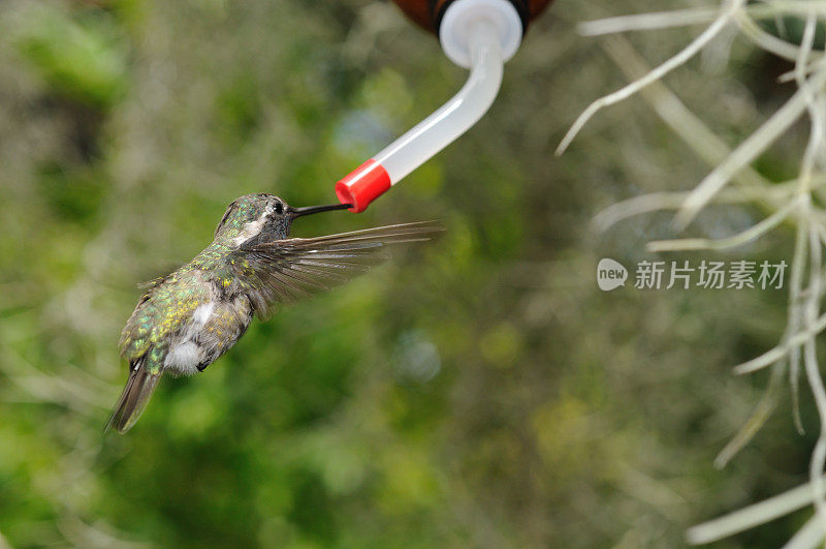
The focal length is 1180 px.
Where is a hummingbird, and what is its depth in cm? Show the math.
Location: (237, 290)
Opposite edges: (104, 429), (430, 221)
Span in pixels = sqrt((430 - 104)^2 + (429 - 221)^2) = 387 px
Actual span ≈ 11.6 cm
Distance from the camera = focal length * actual span / span in pixels = 1180 * 11.6 / 387 = 35.4 cm
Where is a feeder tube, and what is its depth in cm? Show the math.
Location: (433, 124)
Opposite edges: (350, 209), (519, 29)
Span in pixels = sqrt((519 - 350)^2 + (209 - 29)^2) = 247 px
Actual span ≈ 7.0 cm
Distance from the camera = focal length * actual span / span in pixels = 1180 * 7.0 / 247 = 33.4 cm
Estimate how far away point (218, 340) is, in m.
0.344
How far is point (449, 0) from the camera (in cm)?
37.4
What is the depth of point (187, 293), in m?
0.367
